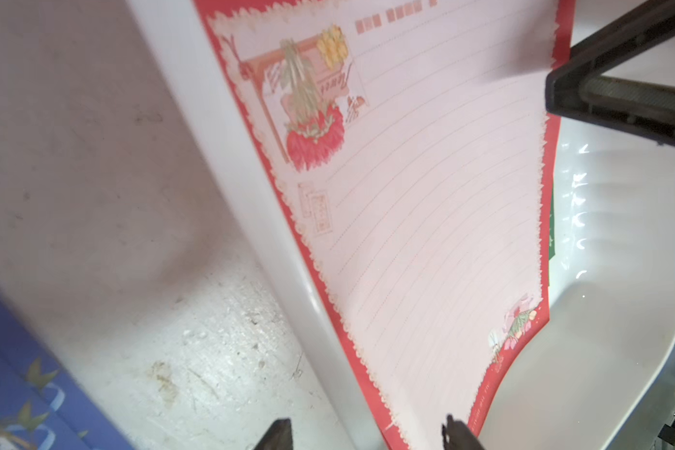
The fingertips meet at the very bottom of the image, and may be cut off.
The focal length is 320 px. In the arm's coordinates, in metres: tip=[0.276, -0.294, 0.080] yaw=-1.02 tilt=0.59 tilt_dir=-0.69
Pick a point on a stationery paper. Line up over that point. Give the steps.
Stationery paper: at (387, 72)
Going straight down, the gripper lands at: (366, 439)
Offset right in the image ≈ 0.037 m
Offset up in the image ≈ 0.103 m
Image right, in the arm's axes = (cos(yaw), sin(yaw)) = (cos(-1.02), sin(-1.02)) = (0.523, -0.852)
Image up, in the arm's axes = (-sin(yaw), cos(yaw)) = (0.852, 0.523)
Move = offset right × image right + offset up × image up = 0.037 × (0.523, -0.852) + 0.103 × (0.852, 0.523) = (0.107, 0.022) m
New position = tip + move = (0.276, -0.294) + (0.107, 0.022) = (0.383, -0.272) m
Distance to move = √(0.107² + 0.022²) = 0.109 m
Already lined up (within 0.02 m)? 0.109 ≥ 0.02, so no
